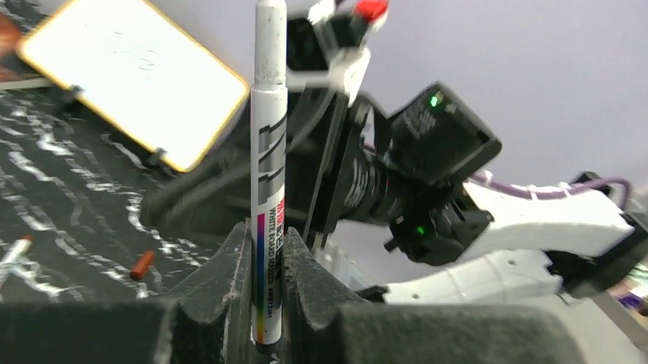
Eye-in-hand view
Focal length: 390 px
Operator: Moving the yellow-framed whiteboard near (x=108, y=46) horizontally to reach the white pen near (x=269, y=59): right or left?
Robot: Right
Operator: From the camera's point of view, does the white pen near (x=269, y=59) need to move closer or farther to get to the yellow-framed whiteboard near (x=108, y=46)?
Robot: Farther
